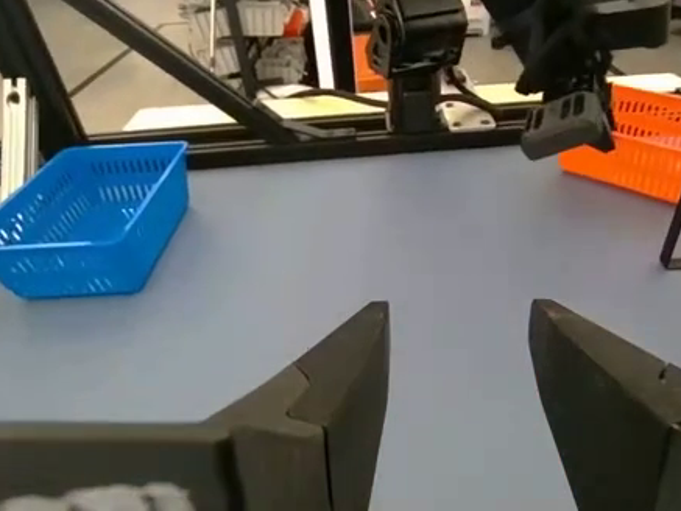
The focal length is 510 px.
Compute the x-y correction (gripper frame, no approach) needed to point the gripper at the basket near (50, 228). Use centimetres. 30.7 centimetres to the left and 8.5 centimetres down.
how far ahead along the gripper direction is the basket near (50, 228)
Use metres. Roughly 0.290 metres.
